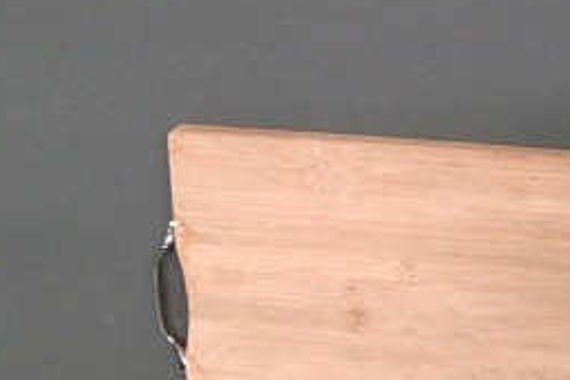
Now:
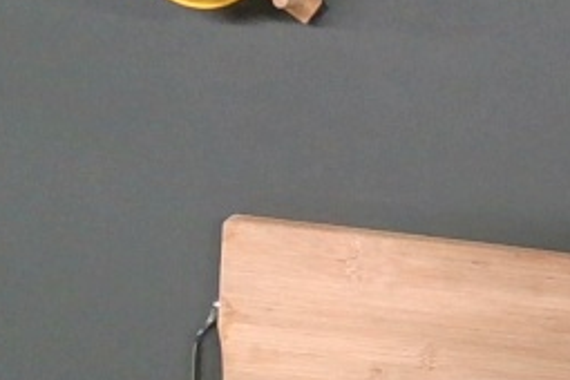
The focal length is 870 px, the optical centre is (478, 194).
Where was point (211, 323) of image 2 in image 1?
[169, 244]
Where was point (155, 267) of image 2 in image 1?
[103, 186]
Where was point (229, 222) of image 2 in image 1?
[174, 133]
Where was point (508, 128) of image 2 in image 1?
[477, 8]
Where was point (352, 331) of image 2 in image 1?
[320, 247]
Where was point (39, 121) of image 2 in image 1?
out of view
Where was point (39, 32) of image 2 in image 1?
out of view
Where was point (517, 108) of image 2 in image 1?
out of view
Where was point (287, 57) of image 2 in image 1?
out of view
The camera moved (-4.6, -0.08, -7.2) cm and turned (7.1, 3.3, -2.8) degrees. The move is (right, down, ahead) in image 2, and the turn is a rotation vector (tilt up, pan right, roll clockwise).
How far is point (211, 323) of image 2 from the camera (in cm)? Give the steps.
In image 1: (169, 244)
Lens distortion: small
Without the rotation = (169, 244) rotated by (-7.1, -3.3, 2.8) degrees = (102, 339)
Shift in x = 102 - 211 = -109 px
Pixels from centre = 102 - 478 = -376 px
Depth = (focal length * move right - pixels from centre * move ahead) / shift = (870 * (-4.6) - (-376) * (-7.2)) / (-109) = (-4002 - 2707.2) / (-109) = -6709.2 / (-109) = 61.6 cm
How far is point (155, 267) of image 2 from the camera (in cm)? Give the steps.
In image 1: (103, 186)
Lens distortion: small
Without the rotation = (103, 186) rotated by (-7.1, -3.3, 2.8) degrees = (38, 275)
Shift in x = 38 - 155 = -117 px
Pixels from centre = 38 - 478 = -440 px
Depth = (focal length * move right - pixels from centre * move ahead) / shift = (870 * (-4.6) - (-440) * (-7.2)) / (-117) = (-4002 - 3168) / (-117) = -7170 / (-117) = 61.3 cm
